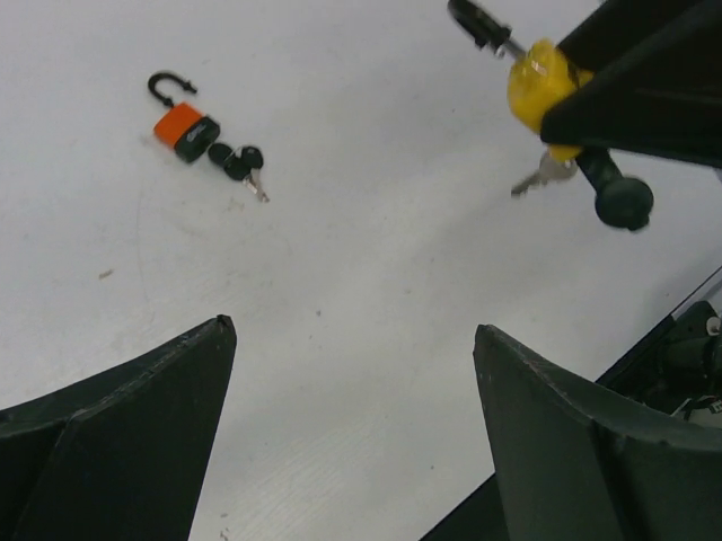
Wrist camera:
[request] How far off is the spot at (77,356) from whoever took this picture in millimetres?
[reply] 394 mm.
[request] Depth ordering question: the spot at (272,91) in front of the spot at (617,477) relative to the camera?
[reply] No.
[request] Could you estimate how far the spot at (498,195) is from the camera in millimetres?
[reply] 543 mm.
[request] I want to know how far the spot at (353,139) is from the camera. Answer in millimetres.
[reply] 511 mm.
